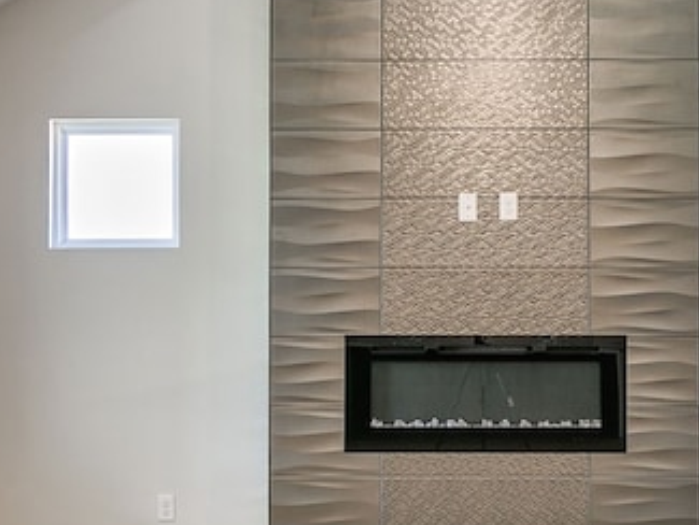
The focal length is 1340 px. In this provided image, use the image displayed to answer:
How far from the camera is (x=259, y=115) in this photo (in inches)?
225

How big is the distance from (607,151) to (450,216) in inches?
27.2

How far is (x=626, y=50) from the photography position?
17.5 feet

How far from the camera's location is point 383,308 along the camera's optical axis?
17.9 ft

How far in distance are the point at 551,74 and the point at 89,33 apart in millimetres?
1990

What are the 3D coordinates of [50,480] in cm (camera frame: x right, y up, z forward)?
(-124, -91, 582)

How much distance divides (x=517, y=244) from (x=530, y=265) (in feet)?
0.33

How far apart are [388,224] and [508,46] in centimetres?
88

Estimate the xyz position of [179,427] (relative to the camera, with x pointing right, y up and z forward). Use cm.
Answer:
(-71, -69, 577)

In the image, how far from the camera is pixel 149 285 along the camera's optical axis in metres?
5.78

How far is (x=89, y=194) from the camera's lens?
5.91m

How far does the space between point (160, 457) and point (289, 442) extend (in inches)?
24.5

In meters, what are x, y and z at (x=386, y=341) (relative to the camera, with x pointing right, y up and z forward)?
(0.15, -0.32, 5.47)

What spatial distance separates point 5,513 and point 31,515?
108 millimetres

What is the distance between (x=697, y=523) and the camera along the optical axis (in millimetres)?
5339

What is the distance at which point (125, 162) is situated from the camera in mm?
5889

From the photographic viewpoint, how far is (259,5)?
18.8ft

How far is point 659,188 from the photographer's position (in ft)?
17.5
